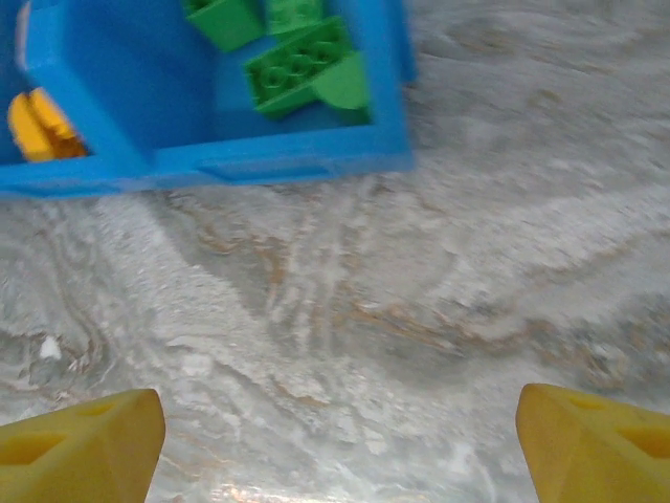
Determine how far the end effector tips are from the green brick near (231, 23). No need to be exact.
Something like 243 mm.
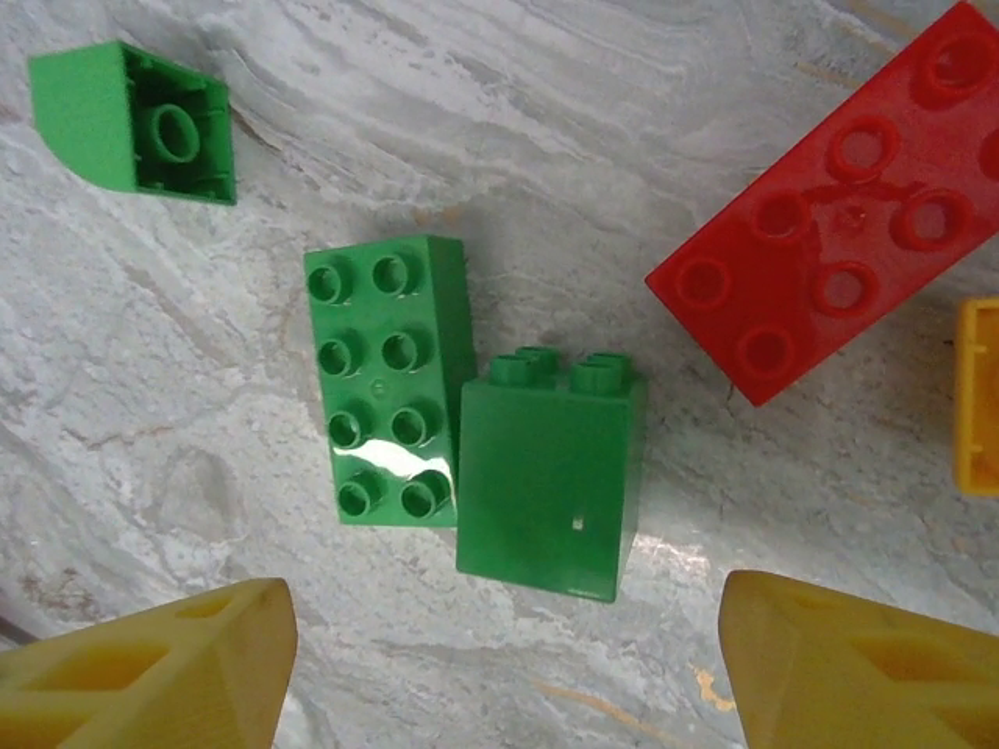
Determine how far the end effector tips are from the small red plastic brick near (885, 194). No need to be exact.
Something like 90 mm.
